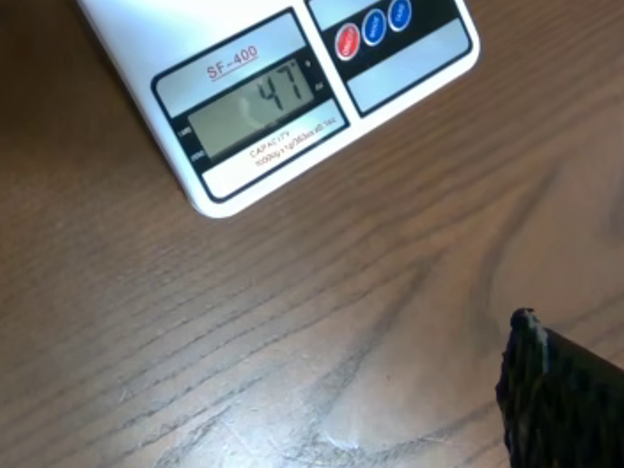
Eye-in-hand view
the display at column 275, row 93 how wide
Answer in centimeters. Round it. The display at column 275, row 93: about 2 cm.
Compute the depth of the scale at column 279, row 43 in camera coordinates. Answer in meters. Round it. Somewhere near 0.23 m.
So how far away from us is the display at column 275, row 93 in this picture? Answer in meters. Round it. Close to 0.23 m.
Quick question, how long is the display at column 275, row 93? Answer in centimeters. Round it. 5 cm end to end.
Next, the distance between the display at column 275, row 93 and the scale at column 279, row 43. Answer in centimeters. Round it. That's roughly 2 cm.
